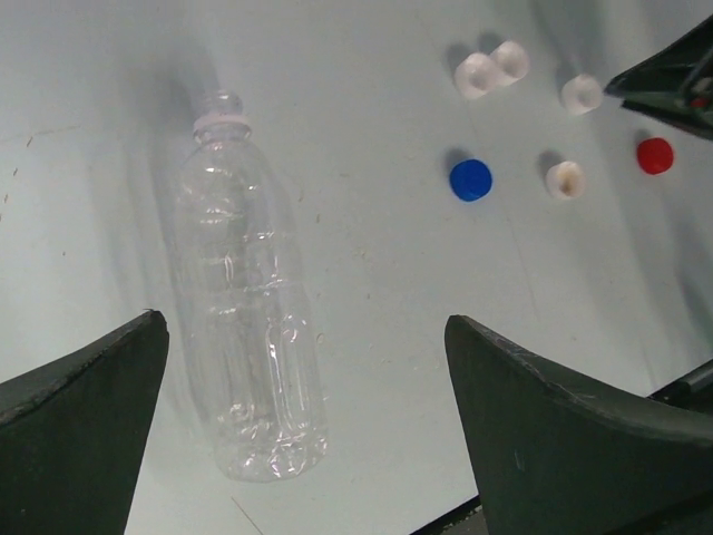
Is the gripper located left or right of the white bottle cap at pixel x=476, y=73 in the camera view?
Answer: Left
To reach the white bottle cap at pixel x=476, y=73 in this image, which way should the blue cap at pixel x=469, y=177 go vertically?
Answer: Up
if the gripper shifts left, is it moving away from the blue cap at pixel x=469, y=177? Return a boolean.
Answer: True
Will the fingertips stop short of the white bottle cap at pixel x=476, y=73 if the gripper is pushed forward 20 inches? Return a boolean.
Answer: False
